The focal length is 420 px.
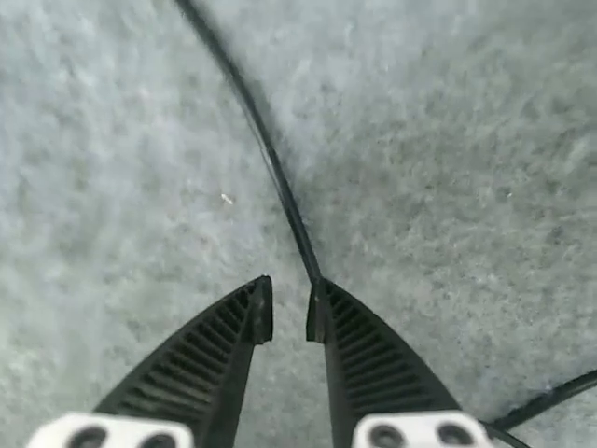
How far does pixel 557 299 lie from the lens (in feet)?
0.460

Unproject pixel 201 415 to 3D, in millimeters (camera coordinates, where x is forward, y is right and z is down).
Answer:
(79, -20, 36)

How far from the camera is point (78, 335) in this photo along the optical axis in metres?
0.147

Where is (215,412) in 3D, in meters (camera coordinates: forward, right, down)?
(0.080, -0.018, 0.035)

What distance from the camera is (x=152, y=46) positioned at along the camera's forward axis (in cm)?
11.0

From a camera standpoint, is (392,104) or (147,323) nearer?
(392,104)

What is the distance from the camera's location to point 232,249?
0.133m

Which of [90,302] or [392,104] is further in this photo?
[90,302]

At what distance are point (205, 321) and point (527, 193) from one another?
99mm

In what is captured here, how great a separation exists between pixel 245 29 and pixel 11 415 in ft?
0.555

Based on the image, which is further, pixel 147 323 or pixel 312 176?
pixel 147 323

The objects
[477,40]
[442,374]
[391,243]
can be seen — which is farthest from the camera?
[442,374]

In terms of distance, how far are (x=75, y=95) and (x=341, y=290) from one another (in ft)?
0.297

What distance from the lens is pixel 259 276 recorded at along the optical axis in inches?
5.03

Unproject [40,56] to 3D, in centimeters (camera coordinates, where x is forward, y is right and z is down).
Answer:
(11.1, -7.1, -4.4)

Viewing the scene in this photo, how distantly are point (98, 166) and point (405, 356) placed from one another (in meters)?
0.099

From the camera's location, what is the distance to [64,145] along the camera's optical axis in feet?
0.395

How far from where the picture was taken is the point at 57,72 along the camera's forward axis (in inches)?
4.43

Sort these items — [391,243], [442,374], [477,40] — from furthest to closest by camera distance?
1. [442,374]
2. [391,243]
3. [477,40]

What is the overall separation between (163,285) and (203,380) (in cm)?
5.9

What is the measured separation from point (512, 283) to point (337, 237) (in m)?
0.060

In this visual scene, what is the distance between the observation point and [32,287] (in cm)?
13.9

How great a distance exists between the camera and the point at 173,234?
13.1 centimetres
